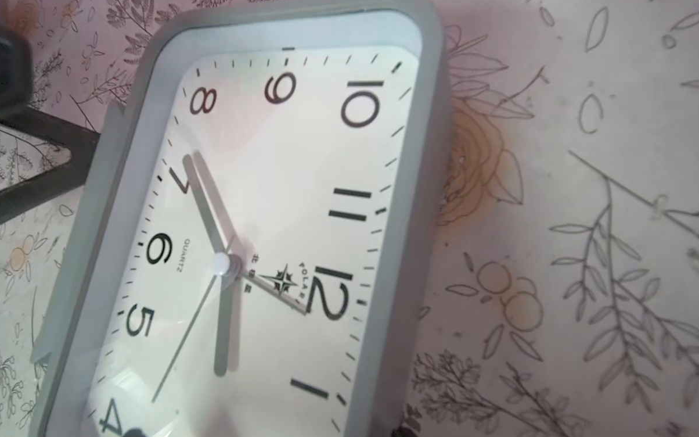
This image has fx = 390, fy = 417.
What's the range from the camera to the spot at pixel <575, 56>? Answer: 13.1 centimeters
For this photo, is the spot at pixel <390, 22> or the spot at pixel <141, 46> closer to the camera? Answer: the spot at pixel <390, 22>
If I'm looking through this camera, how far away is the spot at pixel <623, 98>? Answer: 12.5 centimeters
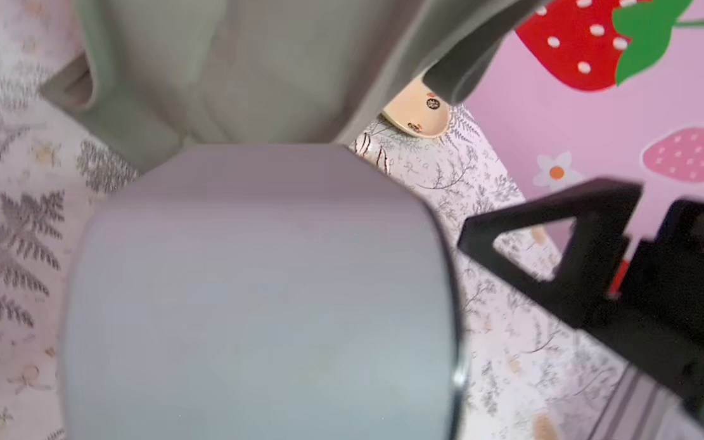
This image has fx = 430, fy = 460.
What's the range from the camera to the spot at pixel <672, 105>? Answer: 60.0 centimeters
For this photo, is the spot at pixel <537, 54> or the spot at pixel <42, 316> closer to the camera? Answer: the spot at pixel <42, 316>
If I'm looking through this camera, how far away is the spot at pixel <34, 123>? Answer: 26.5 centimeters
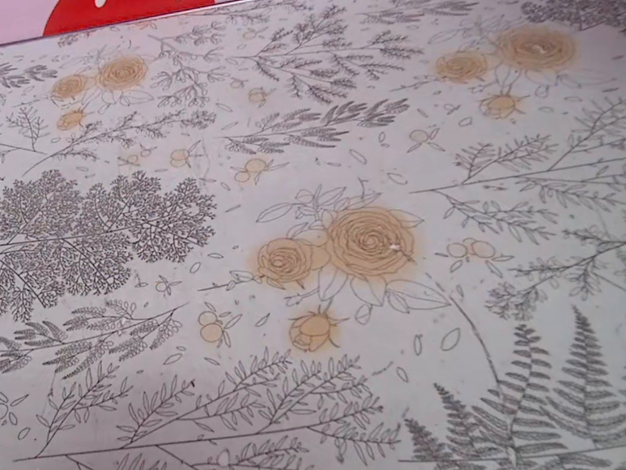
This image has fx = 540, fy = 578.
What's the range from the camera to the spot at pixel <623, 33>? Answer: 38.1 centimeters
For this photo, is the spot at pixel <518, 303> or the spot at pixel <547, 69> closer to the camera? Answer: the spot at pixel <518, 303>
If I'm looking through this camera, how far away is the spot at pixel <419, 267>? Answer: 28.0 centimeters
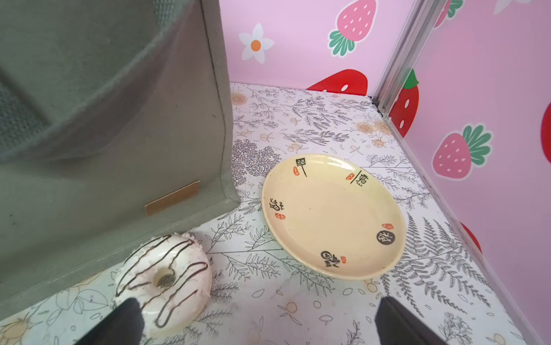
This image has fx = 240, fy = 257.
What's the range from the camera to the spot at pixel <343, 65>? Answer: 50.0 centimeters
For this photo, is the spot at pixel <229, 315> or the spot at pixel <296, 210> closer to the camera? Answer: the spot at pixel <229, 315>
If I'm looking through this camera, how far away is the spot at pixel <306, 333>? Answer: 19.5 centimeters
